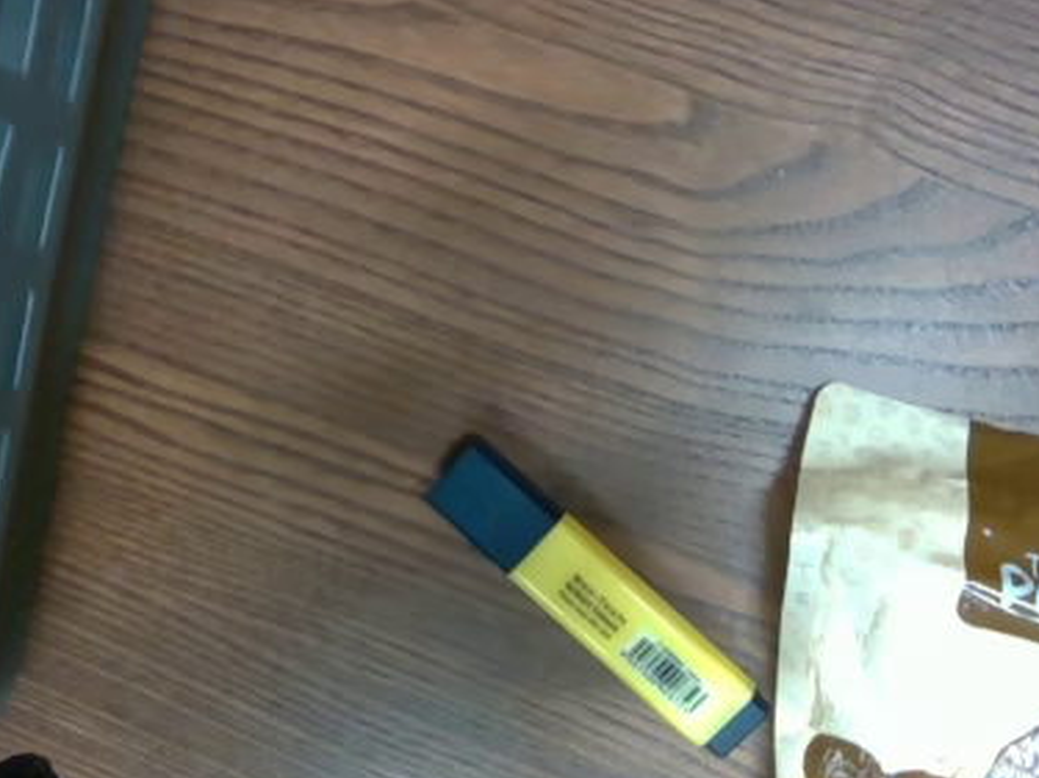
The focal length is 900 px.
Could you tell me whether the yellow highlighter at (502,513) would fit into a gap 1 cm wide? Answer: no
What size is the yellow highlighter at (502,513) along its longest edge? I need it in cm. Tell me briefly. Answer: Looks like 11.4 cm.
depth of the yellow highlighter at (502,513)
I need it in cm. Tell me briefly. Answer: 25.1 cm, roughly.
